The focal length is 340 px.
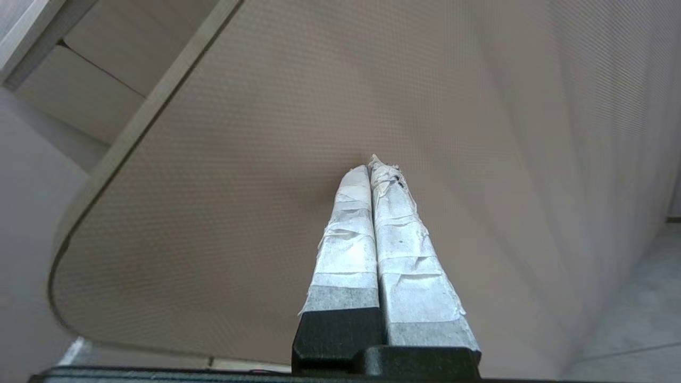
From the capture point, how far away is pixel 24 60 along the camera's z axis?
661 mm

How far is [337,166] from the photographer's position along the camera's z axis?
0.141m

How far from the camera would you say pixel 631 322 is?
2.186ft

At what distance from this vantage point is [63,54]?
1.981 ft

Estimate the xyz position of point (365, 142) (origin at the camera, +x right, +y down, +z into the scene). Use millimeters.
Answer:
(9, -21, 144)

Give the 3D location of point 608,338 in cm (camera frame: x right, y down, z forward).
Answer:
(52.9, 29.0, 67.5)

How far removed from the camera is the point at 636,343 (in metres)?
0.649

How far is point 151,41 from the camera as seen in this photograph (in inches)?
20.05

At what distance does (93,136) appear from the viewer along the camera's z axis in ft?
3.112

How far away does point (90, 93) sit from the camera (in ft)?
2.353

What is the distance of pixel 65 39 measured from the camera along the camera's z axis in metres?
0.560

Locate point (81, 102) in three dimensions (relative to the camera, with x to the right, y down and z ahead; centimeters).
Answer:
(-60.1, -20.7, 77.5)

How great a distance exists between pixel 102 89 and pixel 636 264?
1.148 m
